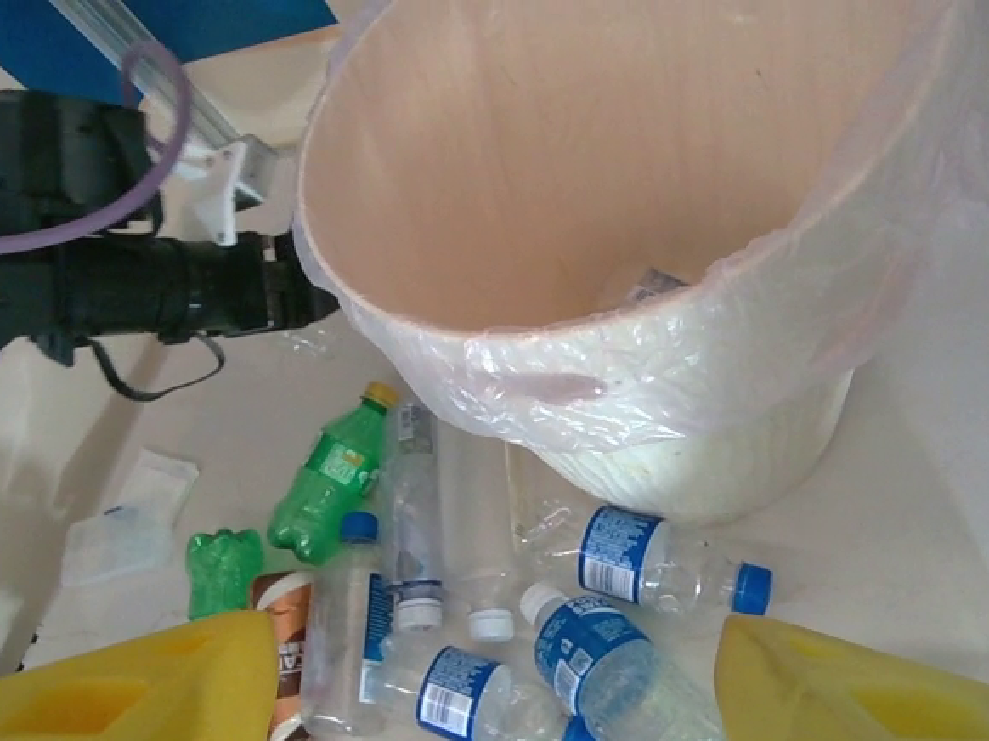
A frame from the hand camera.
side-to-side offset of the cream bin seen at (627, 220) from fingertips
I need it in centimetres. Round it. Right 10 centimetres
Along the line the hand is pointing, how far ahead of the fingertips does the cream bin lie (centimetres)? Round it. 43 centimetres
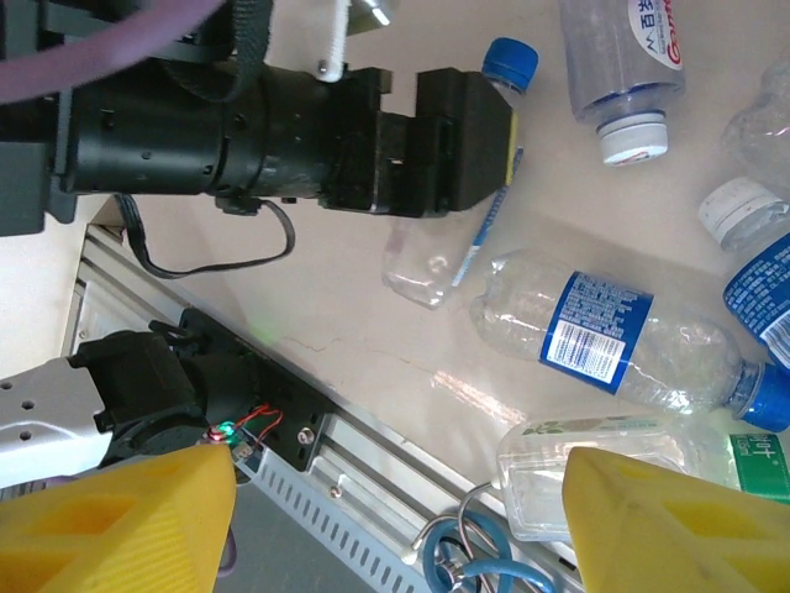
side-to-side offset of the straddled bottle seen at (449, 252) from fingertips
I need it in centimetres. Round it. Right 4 centimetres
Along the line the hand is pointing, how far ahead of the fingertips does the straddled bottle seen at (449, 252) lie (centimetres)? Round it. 25 centimetres
